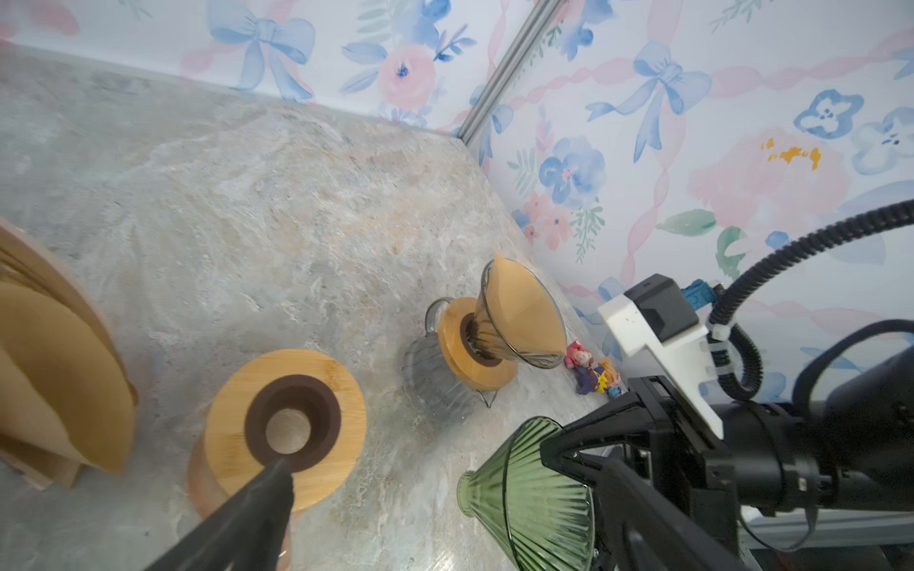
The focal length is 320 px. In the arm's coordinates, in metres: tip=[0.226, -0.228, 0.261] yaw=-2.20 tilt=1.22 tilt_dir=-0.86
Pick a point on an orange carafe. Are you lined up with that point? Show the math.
Orange carafe: pixel (287, 420)
Spot straight below the gripper: (282, 543)
Error right in the image ≈ -0.030 m
Error up in the image ≈ 0.063 m
Image right, in the arm's axes = (cos(yaw), sin(yaw)) = (cos(-2.20), sin(-2.20)) = (-0.589, -0.808)
Image up, in the arm's axes = (-sin(yaw), cos(yaw)) = (0.808, -0.589)
Move = error right × image right + error up × image up = -0.030 × (-0.589, -0.808) + 0.063 × (0.808, -0.589) = (0.069, -0.013) m
New position = tip + move = (0.226, -0.228) + (0.069, -0.013) = (0.295, -0.241) m
Distance to move = √(0.069² + (-0.013)²) = 0.070 m
Lined up (within 0.02 m)? 0.070 ≥ 0.02, so no
